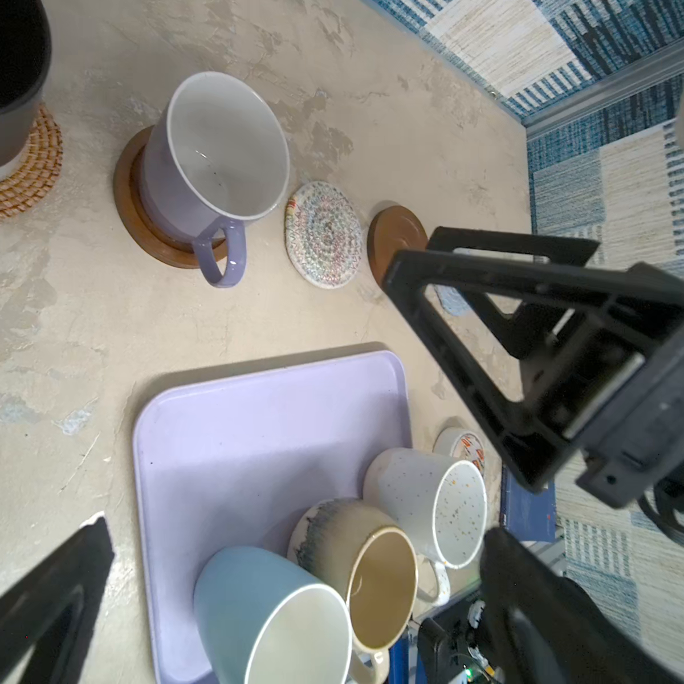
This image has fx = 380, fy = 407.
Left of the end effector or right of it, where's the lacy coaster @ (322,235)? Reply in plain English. Right for the lacy coaster.
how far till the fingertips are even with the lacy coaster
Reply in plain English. 0.337m from the fingertips.
